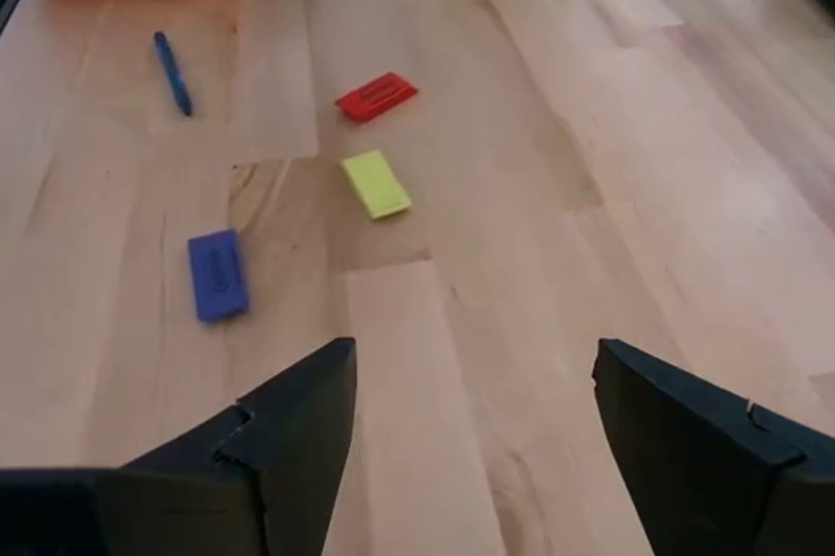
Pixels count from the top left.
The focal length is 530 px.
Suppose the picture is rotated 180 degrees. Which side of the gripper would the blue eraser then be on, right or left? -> Right
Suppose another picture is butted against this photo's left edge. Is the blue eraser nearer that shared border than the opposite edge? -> Yes
